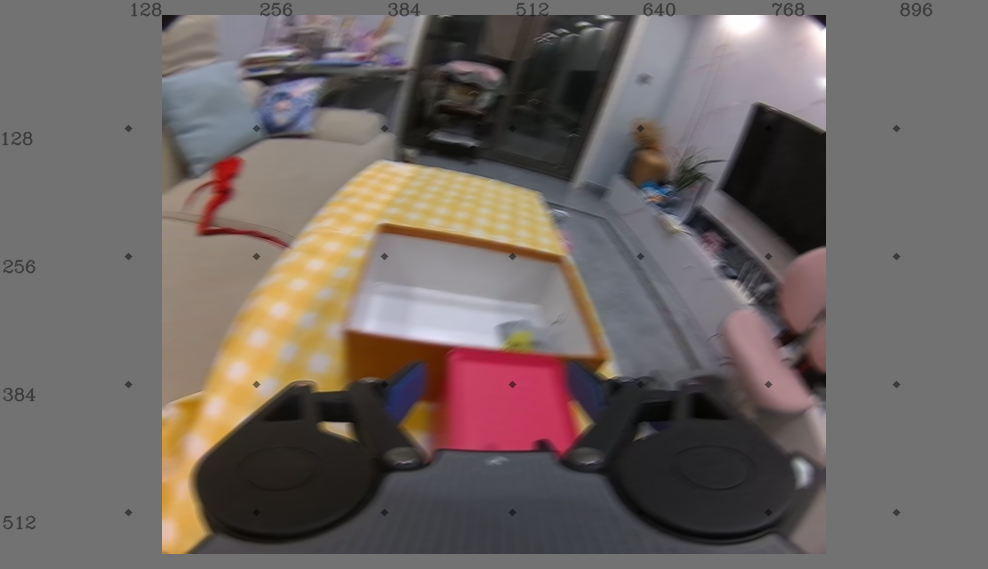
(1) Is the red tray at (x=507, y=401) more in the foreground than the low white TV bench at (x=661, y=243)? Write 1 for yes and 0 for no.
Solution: 1
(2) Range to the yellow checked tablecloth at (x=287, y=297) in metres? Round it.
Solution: About 0.4m.
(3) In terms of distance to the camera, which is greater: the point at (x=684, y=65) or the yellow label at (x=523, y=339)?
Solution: the point at (x=684, y=65)
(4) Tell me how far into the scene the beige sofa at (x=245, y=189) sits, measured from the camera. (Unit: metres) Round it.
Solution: The camera is 0.6m from the beige sofa at (x=245, y=189).
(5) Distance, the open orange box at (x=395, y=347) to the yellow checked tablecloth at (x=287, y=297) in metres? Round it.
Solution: Just about 0.3m.
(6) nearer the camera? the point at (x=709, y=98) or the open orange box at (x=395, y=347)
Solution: The open orange box at (x=395, y=347), it seems.
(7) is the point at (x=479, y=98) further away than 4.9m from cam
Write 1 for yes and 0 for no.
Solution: 0
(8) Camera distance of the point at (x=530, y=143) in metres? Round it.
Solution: I'd say 2.6m.
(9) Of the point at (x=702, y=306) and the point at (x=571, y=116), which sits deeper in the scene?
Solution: The point at (x=571, y=116), it's more distant.
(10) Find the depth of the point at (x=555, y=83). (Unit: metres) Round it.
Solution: It's about 2.3m away.
